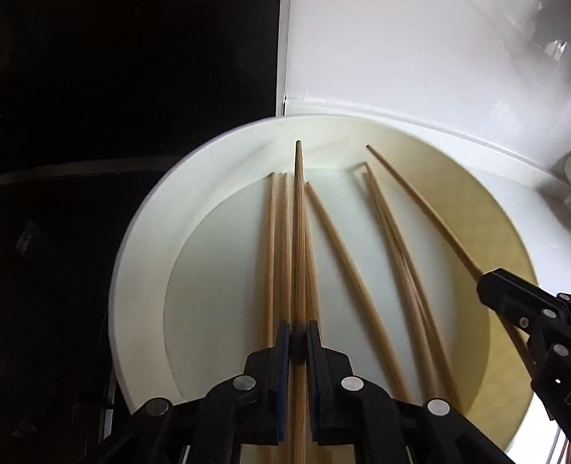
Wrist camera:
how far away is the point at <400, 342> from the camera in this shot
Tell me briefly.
17.4cm or so.
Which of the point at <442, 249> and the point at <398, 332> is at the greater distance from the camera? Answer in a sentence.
The point at <442, 249> sits farther back.
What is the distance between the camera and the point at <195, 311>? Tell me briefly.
Roughly 18.1cm from the viewpoint.
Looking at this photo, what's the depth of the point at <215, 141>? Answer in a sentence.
The depth is 19.6cm.
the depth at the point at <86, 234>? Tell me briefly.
Approximately 24.0cm.
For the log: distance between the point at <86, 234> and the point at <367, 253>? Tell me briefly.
Around 27.5cm, point to point.
